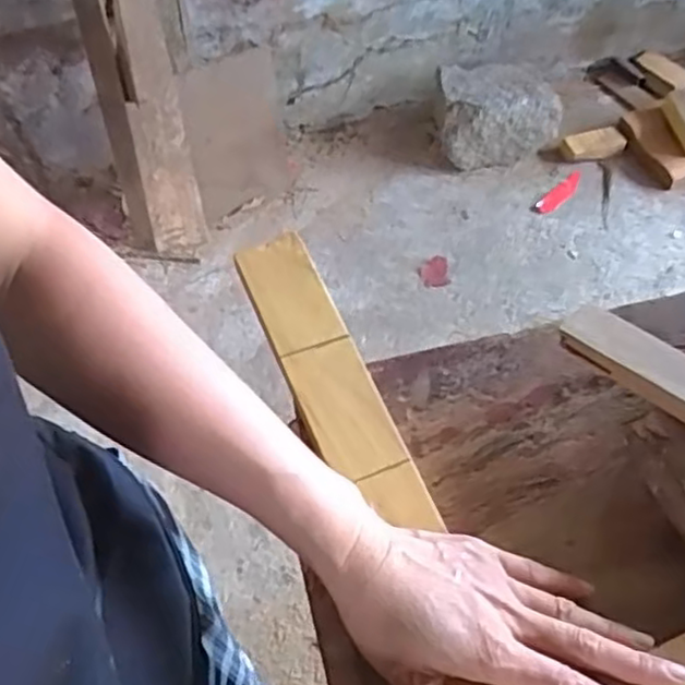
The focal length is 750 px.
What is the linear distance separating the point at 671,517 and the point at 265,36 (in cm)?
147.3

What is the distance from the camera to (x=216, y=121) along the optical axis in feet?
5.260

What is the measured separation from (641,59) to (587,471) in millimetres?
1839

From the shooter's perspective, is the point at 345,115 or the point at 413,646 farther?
the point at 345,115

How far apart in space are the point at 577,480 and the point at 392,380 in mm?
135

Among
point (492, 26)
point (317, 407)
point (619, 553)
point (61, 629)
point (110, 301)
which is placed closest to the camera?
point (61, 629)

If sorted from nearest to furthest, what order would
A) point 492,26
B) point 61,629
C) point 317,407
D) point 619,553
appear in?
point 61,629 → point 619,553 → point 317,407 → point 492,26

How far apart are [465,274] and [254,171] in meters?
0.517

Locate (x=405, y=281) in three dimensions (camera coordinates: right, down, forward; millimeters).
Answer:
(139, -127, 1632)

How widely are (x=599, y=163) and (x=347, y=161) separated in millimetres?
601

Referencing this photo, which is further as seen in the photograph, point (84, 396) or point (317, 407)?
point (317, 407)

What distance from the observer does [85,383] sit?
349 millimetres

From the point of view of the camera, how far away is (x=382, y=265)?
5.432 ft

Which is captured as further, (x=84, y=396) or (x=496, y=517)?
(x=496, y=517)

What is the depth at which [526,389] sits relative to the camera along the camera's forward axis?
49.3cm

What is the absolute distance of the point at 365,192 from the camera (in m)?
1.750

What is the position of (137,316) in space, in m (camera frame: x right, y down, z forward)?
(-0.093, -0.011, 0.346)

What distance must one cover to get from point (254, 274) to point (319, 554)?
0.233 metres

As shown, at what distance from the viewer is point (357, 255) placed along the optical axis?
1676 millimetres

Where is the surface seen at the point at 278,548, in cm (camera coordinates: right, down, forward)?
(-10.9, 36.0, 128.8)

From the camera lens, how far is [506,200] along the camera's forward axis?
174.1cm

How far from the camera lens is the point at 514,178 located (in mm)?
1808

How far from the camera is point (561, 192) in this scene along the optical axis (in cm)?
176.6
